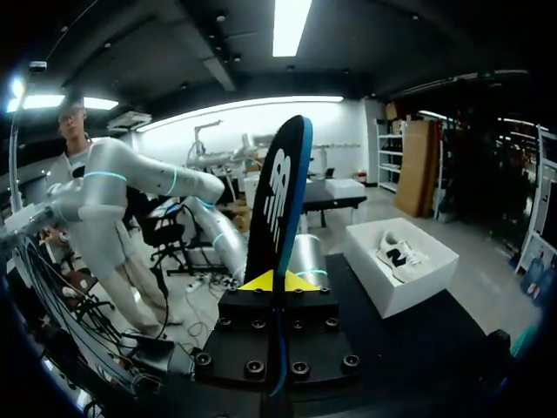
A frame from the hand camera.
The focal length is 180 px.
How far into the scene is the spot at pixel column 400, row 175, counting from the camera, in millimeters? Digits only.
3033
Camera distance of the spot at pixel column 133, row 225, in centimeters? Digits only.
327.5
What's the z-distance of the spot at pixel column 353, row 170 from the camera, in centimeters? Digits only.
457.9
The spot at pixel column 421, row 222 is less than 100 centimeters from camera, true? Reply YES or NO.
NO
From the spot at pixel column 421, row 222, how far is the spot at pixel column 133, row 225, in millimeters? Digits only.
5833
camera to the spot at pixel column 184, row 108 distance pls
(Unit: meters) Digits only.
4.074
